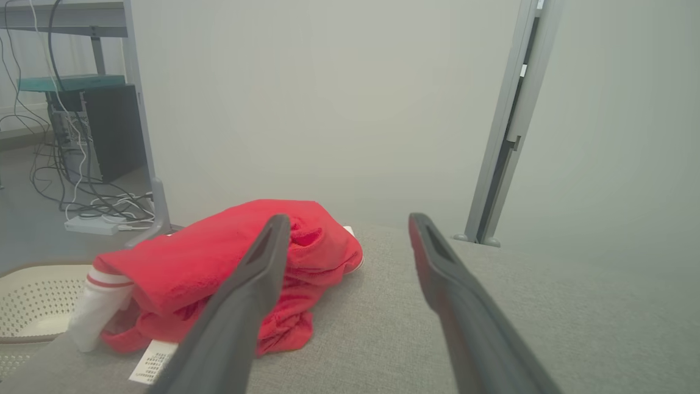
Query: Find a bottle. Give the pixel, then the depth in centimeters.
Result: I don't see the bottle anywhere in the frame.
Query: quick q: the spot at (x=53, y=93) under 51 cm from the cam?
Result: no
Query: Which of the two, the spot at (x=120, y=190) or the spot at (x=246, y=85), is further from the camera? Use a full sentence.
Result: Looking at the spot at (x=120, y=190) and the spot at (x=246, y=85), the one further back is the spot at (x=120, y=190).
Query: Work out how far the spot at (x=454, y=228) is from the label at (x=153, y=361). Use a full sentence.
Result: Measured point to point, the spot at (x=454, y=228) and the label at (x=153, y=361) are 70.1 cm apart.
